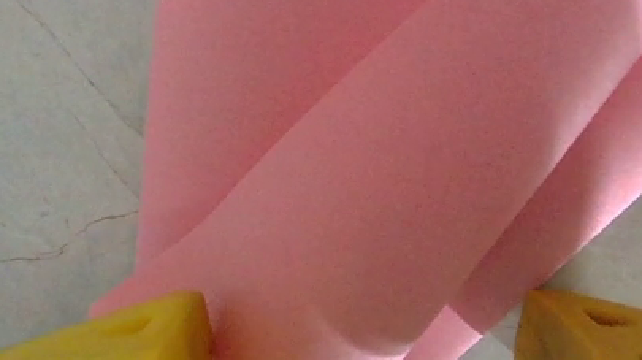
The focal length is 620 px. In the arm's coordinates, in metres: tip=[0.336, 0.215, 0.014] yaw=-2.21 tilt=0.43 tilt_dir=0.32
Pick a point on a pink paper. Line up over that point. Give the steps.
Pink paper: pixel (362, 221)
Going straight down, the gripper lands at: (367, 324)
Gap right in the picture ≈ 0.000 m
Gap up in the picture ≈ 0.018 m
Picture right, in the arm's axes = (cos(yaw), sin(yaw)) = (cos(-2.21), sin(-2.21)) = (-0.597, -0.803)
Picture up, in the arm's axes = (-sin(yaw), cos(yaw)) = (0.803, -0.597)
Move = gap right * picture right + gap up * picture up = 0.000 * (-0.597, -0.803) + 0.018 * (0.803, -0.597) = (0.014, -0.011) m
Target = tip + move = (0.336, 0.215) + (0.014, -0.011) = (0.350, 0.204) m
Length of the move = sqrt(0.014^2 + (-0.011)^2) = 0.018 m
Lined up to begin with (within 0.02 m)? 0.018 < 0.02, so yes
